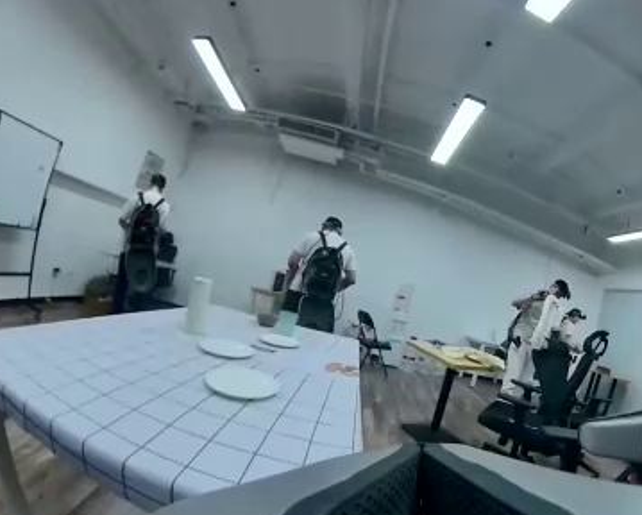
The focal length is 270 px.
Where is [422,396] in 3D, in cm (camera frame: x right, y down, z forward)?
(111.4, 161.6, 271.2)

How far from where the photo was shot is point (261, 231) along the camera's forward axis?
15.191 ft

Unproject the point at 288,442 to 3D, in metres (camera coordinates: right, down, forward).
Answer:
(-0.068, 0.279, 0.374)

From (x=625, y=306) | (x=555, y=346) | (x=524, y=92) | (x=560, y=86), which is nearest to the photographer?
(x=555, y=346)

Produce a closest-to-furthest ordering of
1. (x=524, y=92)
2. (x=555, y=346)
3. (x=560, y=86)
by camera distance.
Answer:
(x=555, y=346) < (x=560, y=86) < (x=524, y=92)

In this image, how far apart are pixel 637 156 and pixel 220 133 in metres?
6.533

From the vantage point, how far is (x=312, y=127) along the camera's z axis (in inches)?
155.34

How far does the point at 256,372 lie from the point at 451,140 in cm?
294.3

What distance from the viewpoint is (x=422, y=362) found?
12.362 feet

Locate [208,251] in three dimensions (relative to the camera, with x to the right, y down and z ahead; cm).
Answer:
(-186.4, -13.5, 470.4)

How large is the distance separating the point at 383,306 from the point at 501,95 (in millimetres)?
3394

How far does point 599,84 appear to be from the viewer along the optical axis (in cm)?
169.5

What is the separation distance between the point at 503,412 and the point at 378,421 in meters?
1.072

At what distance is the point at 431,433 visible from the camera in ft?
5.815

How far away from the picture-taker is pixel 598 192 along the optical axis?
3021 mm

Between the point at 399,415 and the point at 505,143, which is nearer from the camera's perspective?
the point at 399,415

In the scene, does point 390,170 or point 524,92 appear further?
point 390,170

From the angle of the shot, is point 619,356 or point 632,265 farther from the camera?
point 632,265

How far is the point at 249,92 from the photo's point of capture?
409.5 centimetres

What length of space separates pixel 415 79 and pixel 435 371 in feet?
13.654

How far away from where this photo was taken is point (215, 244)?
4705 mm

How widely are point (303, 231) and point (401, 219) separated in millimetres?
1597

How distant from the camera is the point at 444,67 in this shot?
2664 mm
